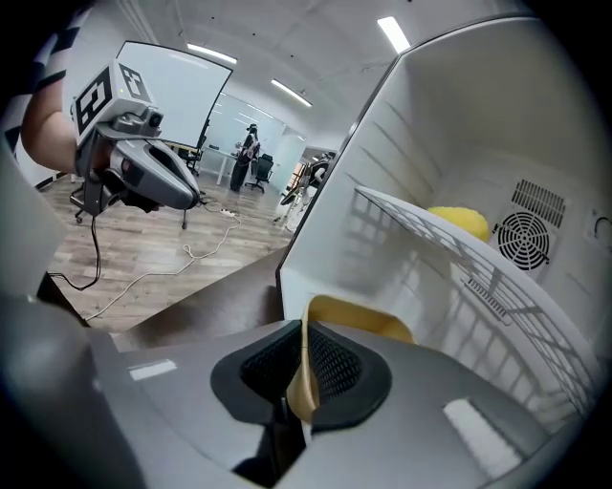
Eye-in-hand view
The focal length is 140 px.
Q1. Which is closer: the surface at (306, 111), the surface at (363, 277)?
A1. The surface at (363, 277)

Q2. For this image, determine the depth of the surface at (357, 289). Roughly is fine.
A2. 1ft

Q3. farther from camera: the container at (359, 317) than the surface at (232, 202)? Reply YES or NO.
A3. NO

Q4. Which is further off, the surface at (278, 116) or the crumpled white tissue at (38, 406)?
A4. I don't see a crumpled white tissue.

